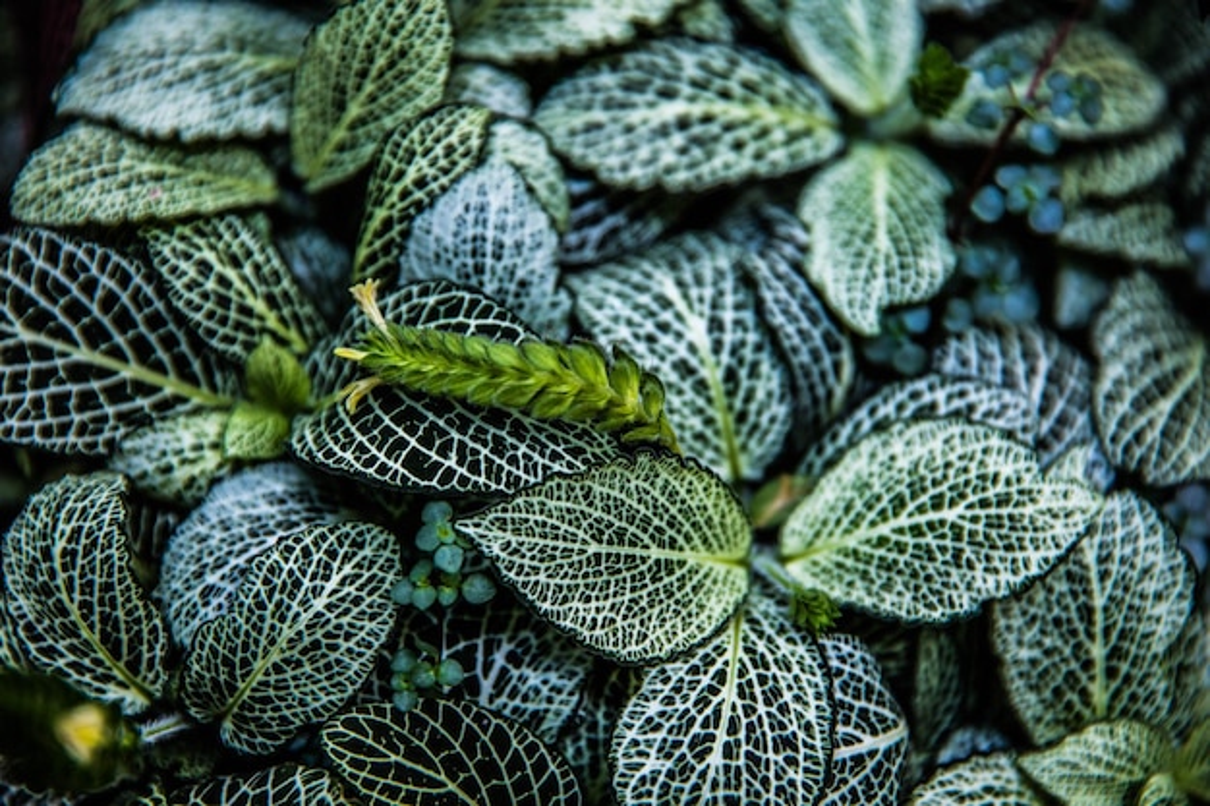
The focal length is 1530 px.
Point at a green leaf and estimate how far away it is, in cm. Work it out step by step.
Location: (932, 520)
Edges: (781, 544), (1098, 501)
Apparent span = sqrt((1098 - 781)^2 + (544 - 501)^2) = 320 px
Physical span ≈ 5.7 cm
Depth = focal length * physical span / apparent span = 1530 * 5.7 / 320 = 27.3 cm
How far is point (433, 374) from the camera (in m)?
0.253
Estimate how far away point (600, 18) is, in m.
0.302
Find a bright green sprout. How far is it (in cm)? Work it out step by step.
Location: (511, 374)
Edges: (337, 350), (662, 408)
Apparent span = sqrt((662 - 337)^2 + (408 - 350)^2) = 330 px
Physical span ≈ 5.5 cm
Depth = focal length * physical span / apparent span = 1530 * 5.5 / 330 = 25.5 cm
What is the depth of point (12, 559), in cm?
26.9
